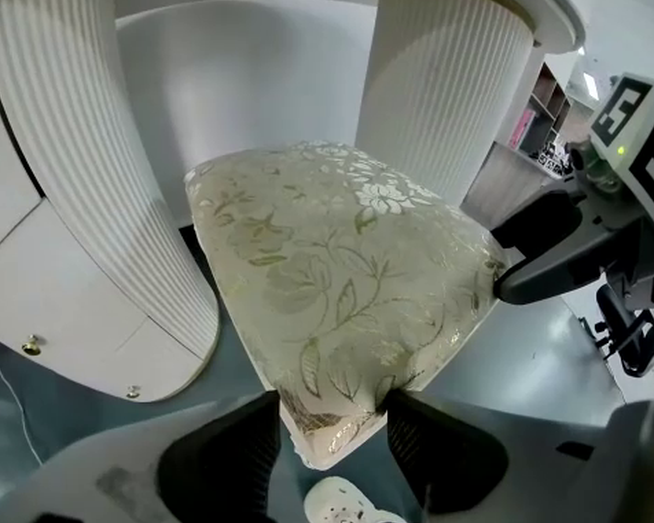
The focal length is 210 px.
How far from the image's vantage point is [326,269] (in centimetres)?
10.9

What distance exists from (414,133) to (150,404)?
81.8cm

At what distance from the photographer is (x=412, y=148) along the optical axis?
32.7cm

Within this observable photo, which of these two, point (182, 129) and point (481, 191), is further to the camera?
point (481, 191)

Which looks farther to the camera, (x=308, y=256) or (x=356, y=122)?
(x=356, y=122)

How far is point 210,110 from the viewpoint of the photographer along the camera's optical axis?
1.519 feet

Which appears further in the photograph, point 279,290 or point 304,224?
point 304,224

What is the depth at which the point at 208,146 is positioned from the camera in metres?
0.525

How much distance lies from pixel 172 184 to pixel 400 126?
2.059ft

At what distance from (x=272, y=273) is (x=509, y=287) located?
6.30 inches

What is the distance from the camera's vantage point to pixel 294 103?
0.549 m

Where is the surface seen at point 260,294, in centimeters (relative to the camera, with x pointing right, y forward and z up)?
(-3.4, 10.3, -1.6)

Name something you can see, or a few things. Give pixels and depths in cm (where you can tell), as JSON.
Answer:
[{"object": "stool", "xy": [327, 271], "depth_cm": 10.8}, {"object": "pedestals", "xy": [79, 148]}]

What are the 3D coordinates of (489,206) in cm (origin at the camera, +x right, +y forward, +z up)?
(97.0, 106.2, 35.8)

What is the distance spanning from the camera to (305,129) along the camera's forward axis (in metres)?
0.622

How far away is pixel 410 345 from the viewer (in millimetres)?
91

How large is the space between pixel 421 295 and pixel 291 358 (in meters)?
0.074

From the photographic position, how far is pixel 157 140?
44.0cm
